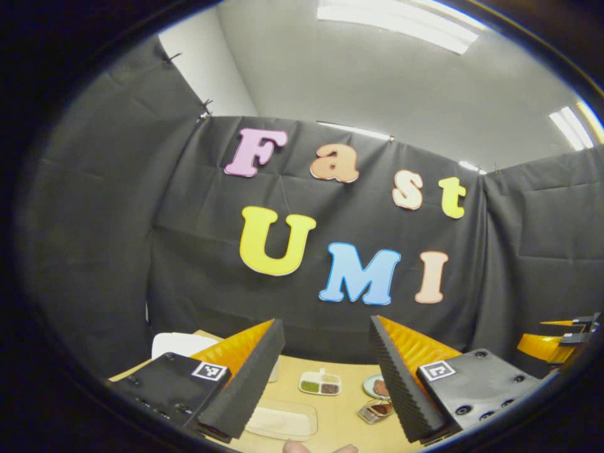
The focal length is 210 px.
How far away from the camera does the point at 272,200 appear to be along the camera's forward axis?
983 millimetres

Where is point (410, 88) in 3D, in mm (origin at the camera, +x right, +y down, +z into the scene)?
(1207, -1905, 1574)

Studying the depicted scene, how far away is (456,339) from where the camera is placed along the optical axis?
619 millimetres

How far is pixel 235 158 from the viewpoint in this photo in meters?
1.044

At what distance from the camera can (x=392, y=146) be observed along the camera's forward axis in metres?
0.952

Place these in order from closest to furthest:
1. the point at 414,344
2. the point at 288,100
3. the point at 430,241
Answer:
the point at 414,344 < the point at 430,241 < the point at 288,100

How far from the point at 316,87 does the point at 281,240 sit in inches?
99.23

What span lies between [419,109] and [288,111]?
2021mm

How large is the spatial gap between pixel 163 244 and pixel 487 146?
3.812 meters

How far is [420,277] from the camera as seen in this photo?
0.788 metres

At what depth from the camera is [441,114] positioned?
1.745 metres

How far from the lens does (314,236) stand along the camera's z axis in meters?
0.948

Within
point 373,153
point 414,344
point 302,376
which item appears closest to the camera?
point 414,344

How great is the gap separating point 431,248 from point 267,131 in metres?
1.157

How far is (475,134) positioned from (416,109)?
961mm

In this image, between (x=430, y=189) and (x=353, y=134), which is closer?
(x=430, y=189)

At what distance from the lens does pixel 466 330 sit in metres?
0.611

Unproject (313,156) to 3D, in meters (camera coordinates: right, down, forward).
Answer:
(0.051, -0.426, 1.025)

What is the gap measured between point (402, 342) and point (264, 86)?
130.85 inches

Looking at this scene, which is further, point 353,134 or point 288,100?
point 288,100

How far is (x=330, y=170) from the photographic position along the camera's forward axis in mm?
1002

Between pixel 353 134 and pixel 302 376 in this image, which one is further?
pixel 353 134

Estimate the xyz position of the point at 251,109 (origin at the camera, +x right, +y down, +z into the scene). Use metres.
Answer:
(-0.896, -2.180, 2.718)
